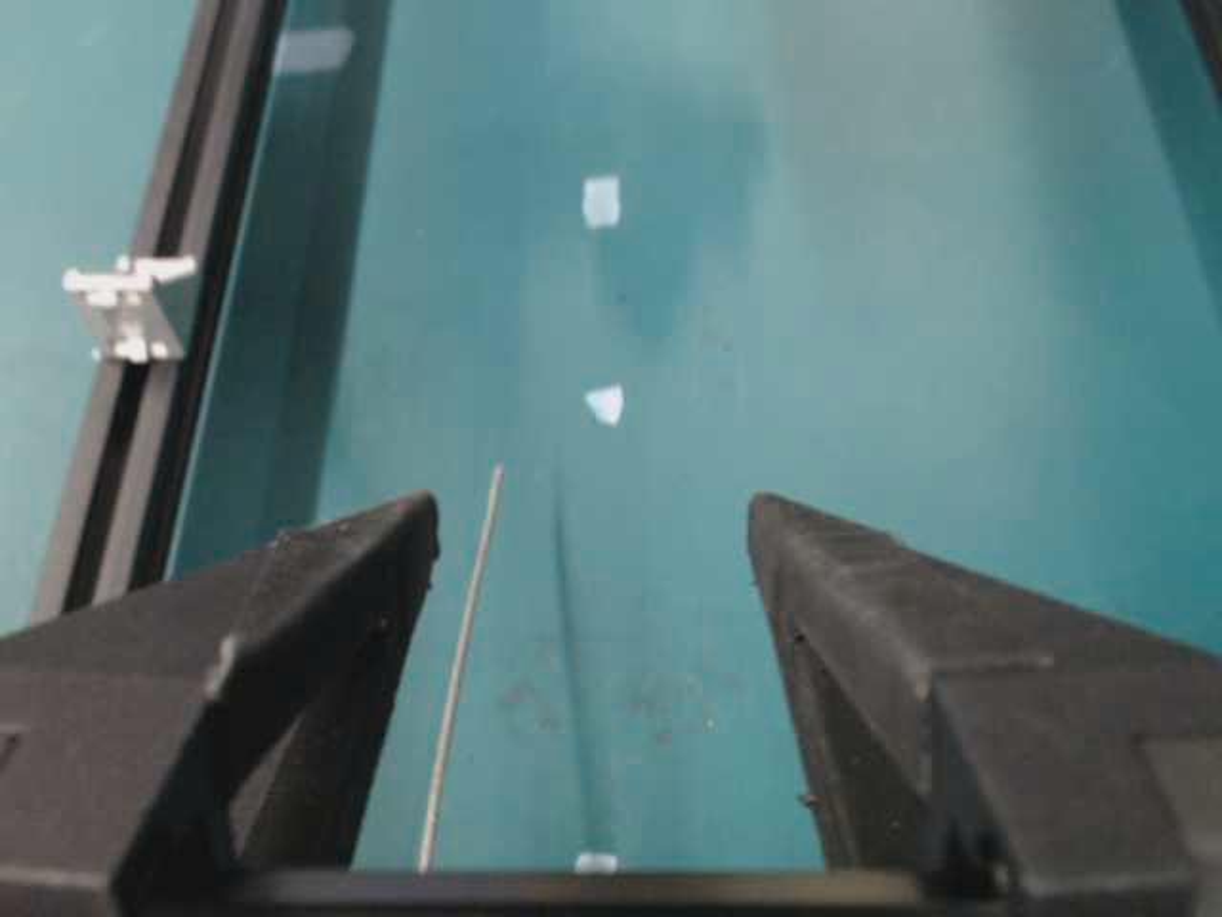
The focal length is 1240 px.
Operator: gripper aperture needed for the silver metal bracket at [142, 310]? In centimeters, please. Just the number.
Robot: 2.6
